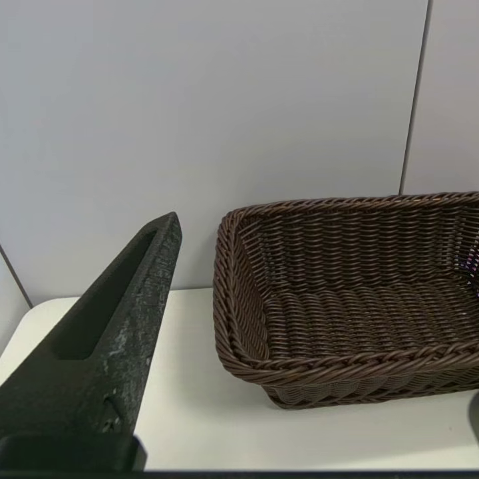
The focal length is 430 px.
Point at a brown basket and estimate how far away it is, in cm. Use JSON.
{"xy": [369, 308], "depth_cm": 44.7}
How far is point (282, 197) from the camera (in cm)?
43.4
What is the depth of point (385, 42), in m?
0.355
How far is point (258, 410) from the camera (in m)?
0.367
